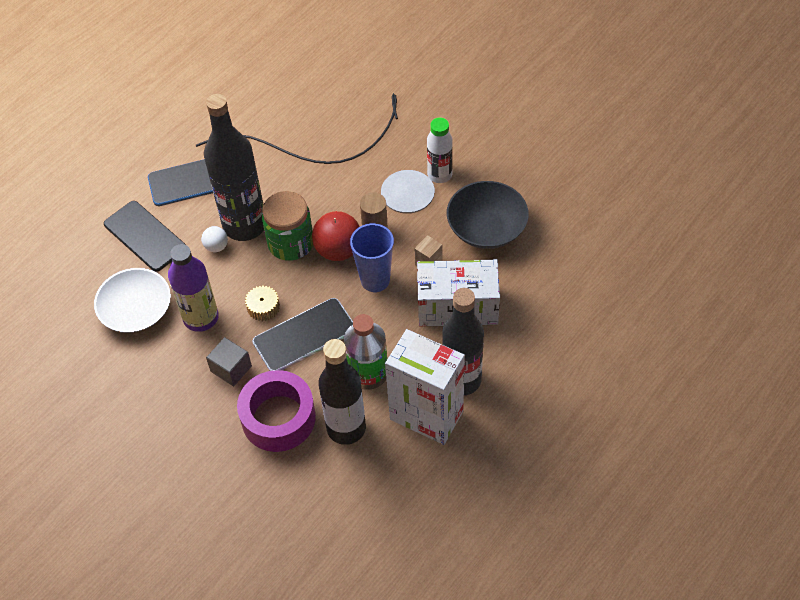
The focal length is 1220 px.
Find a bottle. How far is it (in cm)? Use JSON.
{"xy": [341, 396], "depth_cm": 170.1}
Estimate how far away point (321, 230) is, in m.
1.955
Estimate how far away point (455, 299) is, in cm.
168.1
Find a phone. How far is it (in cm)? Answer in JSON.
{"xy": [179, 183], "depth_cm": 209.4}
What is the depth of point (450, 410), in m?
1.760
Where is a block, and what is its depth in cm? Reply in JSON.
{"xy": [229, 361], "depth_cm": 185.3}
